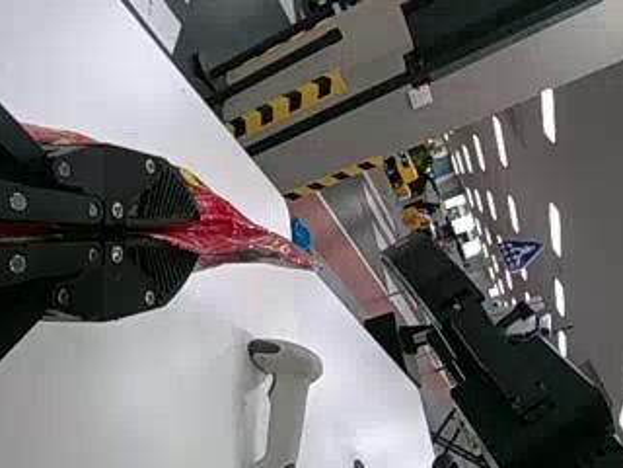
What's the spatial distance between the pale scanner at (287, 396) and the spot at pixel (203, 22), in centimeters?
~310.5 centimeters

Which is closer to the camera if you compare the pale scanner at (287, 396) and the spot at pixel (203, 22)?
the pale scanner at (287, 396)

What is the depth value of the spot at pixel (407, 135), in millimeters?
It's about 2653 millimeters away.

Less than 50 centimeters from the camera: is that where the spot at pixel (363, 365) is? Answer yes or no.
No

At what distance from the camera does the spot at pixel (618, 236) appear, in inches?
The camera is 171.1 inches from the spot at pixel (618, 236).

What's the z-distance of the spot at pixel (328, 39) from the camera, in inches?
It's 87.2 inches away.

